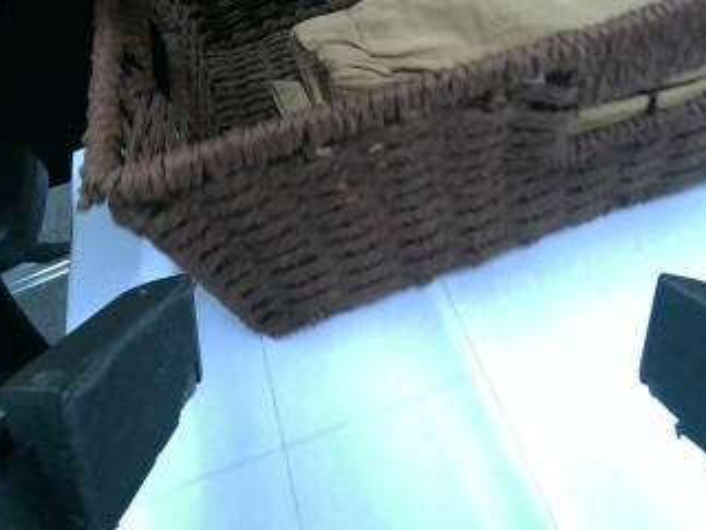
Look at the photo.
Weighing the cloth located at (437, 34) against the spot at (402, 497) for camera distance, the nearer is the spot at (402, 497).
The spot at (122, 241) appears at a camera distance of 29.5 cm.
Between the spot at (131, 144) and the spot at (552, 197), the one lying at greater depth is the spot at (552, 197).
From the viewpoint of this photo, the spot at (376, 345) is 22.2 cm away.
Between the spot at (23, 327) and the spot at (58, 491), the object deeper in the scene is the spot at (23, 327).
